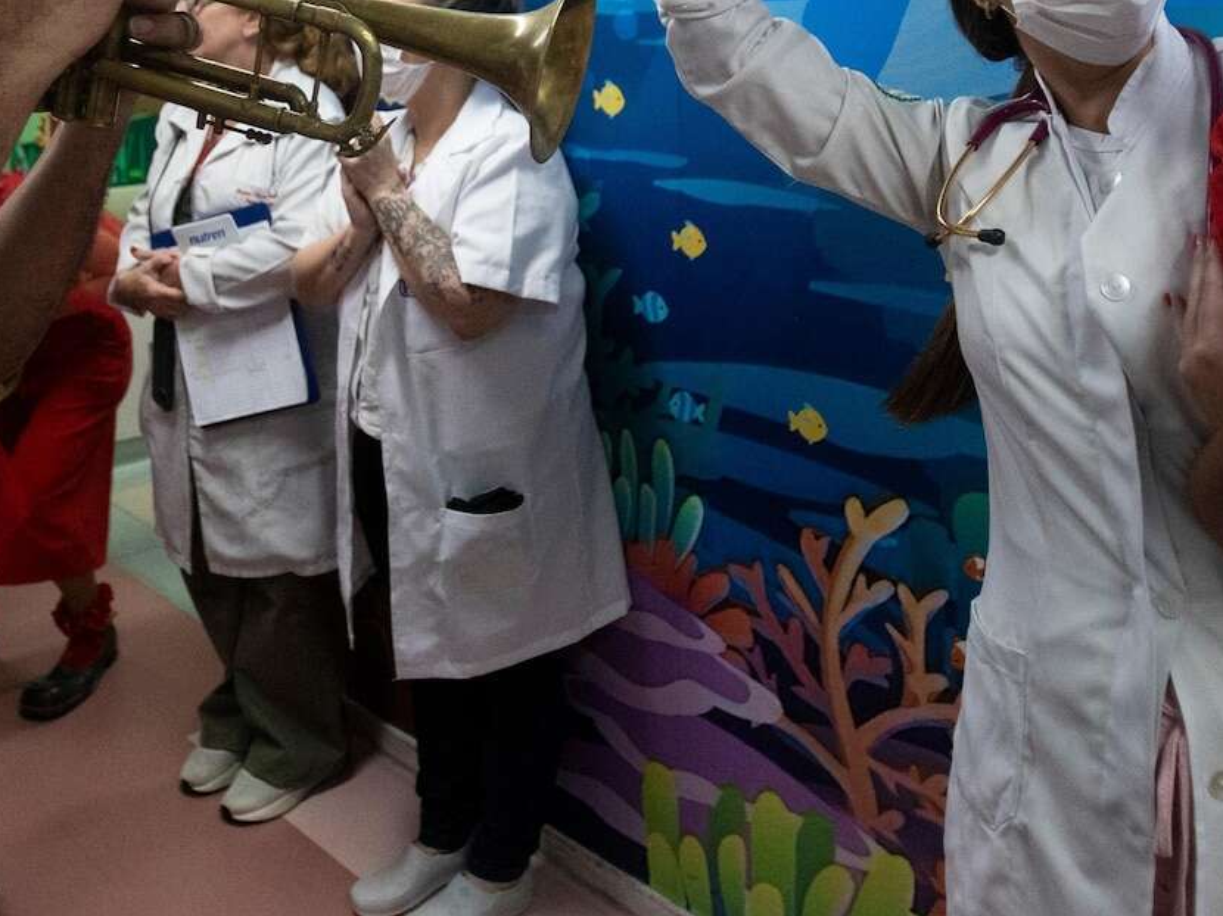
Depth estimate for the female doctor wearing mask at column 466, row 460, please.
2216 mm.
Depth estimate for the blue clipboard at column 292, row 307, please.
2655 mm.
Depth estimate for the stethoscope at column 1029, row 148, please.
1351 mm.
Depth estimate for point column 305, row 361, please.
2642 mm.
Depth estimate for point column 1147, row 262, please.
1259 mm.
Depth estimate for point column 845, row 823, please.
2055 mm.
